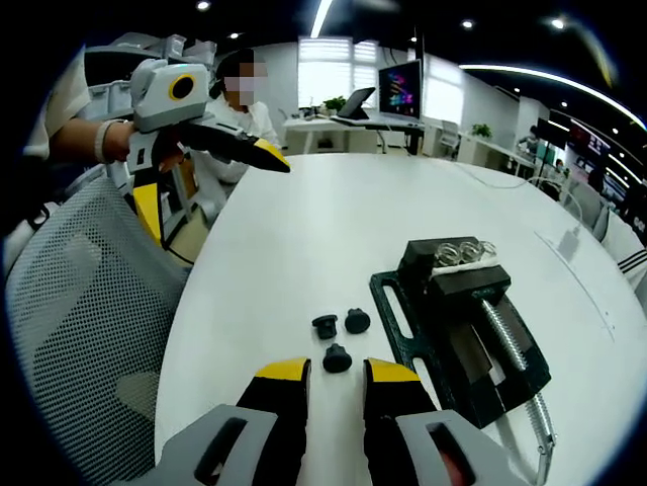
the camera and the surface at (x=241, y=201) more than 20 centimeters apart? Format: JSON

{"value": true}

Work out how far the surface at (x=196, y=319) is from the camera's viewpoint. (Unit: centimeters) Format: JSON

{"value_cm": 15.2}

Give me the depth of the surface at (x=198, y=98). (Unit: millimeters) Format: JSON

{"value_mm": 138}

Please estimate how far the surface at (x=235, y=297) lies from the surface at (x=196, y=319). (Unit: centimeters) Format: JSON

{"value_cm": 4.2}

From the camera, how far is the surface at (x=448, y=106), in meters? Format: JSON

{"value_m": 3.258}

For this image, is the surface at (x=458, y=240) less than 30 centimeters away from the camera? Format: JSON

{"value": true}

